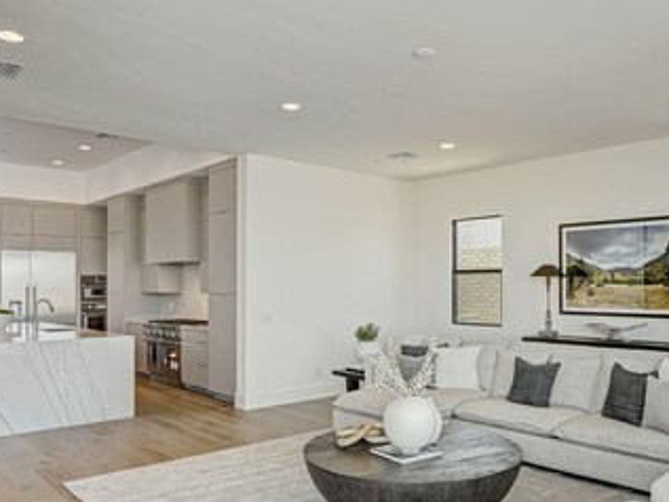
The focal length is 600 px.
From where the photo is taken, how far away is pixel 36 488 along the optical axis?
4.39 metres

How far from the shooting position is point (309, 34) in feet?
12.3

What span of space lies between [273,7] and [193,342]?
5.67 m

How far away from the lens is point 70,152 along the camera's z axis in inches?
360

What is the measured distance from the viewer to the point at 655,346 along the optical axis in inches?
216

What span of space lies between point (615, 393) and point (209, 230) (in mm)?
5121

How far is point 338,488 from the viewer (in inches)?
128

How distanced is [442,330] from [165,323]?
13.1ft

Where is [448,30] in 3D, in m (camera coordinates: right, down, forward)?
(0.70, -1.30, 3.60)

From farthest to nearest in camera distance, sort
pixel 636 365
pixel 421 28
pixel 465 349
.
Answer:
pixel 465 349 > pixel 636 365 > pixel 421 28

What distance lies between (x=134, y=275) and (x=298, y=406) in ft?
14.0

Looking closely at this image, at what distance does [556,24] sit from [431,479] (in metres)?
2.66

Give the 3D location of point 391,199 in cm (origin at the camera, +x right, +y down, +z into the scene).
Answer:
(84, -71, 849)

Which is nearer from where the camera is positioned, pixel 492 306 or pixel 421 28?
pixel 421 28

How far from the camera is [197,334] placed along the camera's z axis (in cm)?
814

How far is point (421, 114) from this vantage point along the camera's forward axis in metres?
5.35

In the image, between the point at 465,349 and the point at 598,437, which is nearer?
the point at 598,437

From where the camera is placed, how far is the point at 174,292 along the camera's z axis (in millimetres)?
9588

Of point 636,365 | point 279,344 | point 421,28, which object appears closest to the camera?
point 421,28

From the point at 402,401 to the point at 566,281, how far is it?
157 inches

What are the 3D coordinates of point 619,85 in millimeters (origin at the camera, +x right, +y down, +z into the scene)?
(2166, -1245, 4416)

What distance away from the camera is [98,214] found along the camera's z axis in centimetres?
1097

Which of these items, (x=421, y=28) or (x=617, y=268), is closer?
(x=421, y=28)
